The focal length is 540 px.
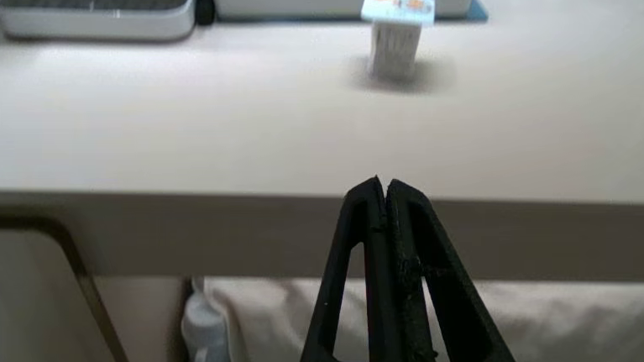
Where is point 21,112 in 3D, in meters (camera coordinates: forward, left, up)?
(0.465, 0.248, 0.055)

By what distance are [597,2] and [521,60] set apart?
20.0cm

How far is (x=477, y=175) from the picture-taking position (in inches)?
16.05

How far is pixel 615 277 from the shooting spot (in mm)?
443

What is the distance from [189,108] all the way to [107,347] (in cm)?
23.6

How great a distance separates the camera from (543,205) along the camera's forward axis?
38.8 centimetres

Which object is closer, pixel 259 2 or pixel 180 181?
pixel 180 181

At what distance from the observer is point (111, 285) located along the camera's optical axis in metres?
0.50

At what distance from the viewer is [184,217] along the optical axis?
1.328 ft

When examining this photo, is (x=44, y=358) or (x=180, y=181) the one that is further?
(x=44, y=358)

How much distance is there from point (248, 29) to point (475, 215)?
1.072ft

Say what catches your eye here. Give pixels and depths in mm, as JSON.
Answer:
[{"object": "white bag", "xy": [555, 360], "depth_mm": 692}]

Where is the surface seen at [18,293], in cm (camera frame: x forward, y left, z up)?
(45.6, 25.3, -9.4)

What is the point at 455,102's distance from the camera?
0.49 meters

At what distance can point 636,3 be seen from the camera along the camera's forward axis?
2.196 ft

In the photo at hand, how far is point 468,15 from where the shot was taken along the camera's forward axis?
2.047 ft

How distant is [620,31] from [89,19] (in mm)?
555
